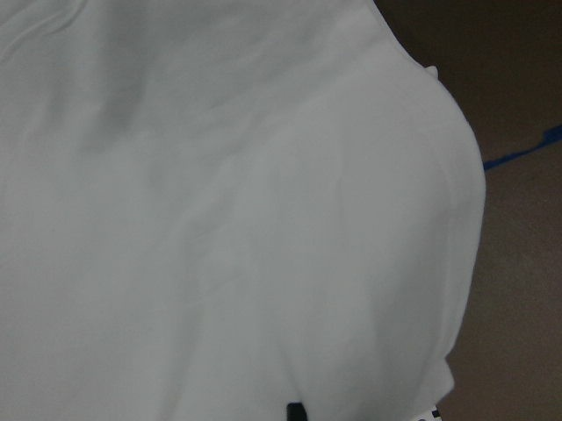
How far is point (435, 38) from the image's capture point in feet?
0.881

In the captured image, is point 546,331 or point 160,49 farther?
point 546,331

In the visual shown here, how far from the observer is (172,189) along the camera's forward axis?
0.300 meters

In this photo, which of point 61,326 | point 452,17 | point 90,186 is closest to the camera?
point 452,17

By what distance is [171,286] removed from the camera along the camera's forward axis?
30.7 cm

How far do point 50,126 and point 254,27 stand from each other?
0.165m

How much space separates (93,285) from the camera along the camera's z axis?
31.9cm

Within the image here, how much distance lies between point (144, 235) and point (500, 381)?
0.302 meters

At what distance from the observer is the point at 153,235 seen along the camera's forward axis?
0.307 m

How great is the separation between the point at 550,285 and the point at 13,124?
0.417m

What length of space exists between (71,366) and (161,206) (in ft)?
0.511

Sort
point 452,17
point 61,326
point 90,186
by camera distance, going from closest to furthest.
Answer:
point 452,17 → point 90,186 → point 61,326

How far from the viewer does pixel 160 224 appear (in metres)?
0.305

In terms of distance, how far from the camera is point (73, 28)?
28.0 cm

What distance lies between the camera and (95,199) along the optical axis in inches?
12.04

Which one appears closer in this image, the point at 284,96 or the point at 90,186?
the point at 284,96

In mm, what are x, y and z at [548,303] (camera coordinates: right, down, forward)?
(200, 71, 305)

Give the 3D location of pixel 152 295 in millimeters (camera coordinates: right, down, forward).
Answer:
(-99, 66, 311)

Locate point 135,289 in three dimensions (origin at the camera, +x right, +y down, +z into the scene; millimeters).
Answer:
(-113, 62, 314)

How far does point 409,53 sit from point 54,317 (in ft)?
1.095

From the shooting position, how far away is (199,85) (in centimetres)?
28.2

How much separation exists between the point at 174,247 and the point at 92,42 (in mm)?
155
